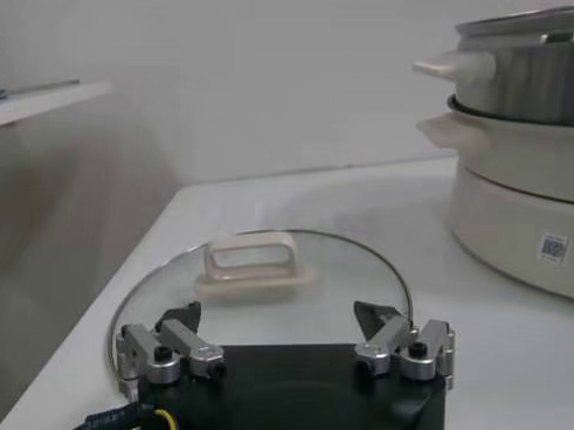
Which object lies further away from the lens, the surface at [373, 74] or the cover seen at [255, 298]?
It would be the surface at [373, 74].
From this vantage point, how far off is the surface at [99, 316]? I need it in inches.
Around 14.9 inches.
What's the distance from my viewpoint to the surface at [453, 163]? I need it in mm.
Close to 672 millimetres.
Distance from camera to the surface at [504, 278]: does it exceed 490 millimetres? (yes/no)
No.
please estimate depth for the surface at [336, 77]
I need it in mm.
About 657 millimetres from the camera.
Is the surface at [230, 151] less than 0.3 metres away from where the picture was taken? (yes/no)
No.
